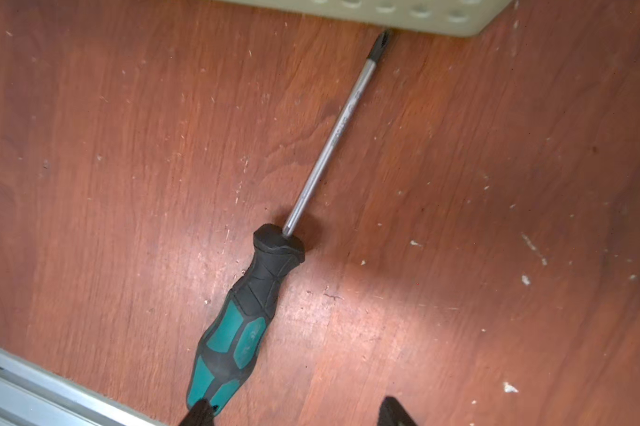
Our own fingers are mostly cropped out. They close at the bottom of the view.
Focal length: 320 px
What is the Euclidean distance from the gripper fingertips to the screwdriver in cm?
7.1 cm
